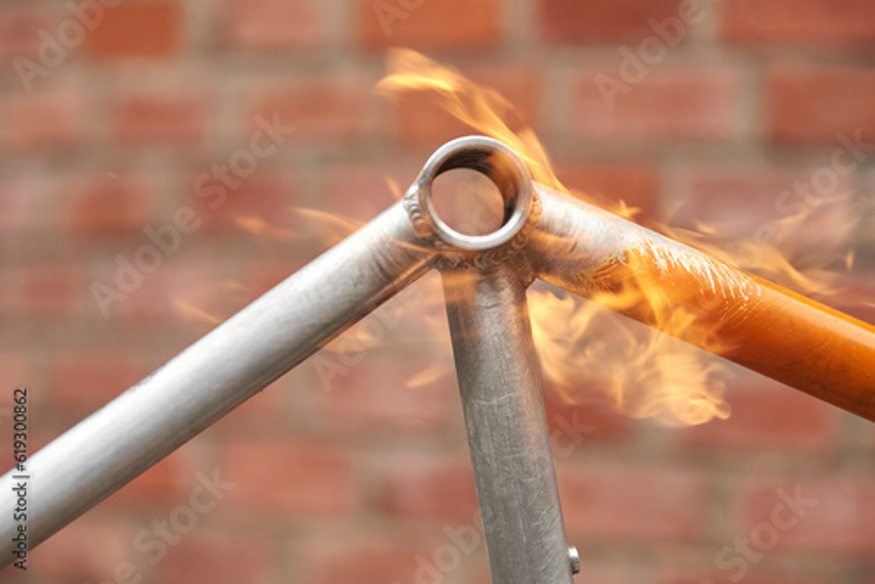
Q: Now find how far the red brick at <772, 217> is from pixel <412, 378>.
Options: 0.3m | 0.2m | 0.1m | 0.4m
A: 0.4m
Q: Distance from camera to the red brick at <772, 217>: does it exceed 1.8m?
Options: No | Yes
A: No
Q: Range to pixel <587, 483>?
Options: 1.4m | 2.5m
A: 1.4m
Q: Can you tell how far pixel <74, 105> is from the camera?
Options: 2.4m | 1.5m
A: 1.5m
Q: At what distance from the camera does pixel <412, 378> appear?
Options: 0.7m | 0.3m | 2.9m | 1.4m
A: 1.4m
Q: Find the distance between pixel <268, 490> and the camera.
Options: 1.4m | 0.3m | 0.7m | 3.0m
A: 1.4m
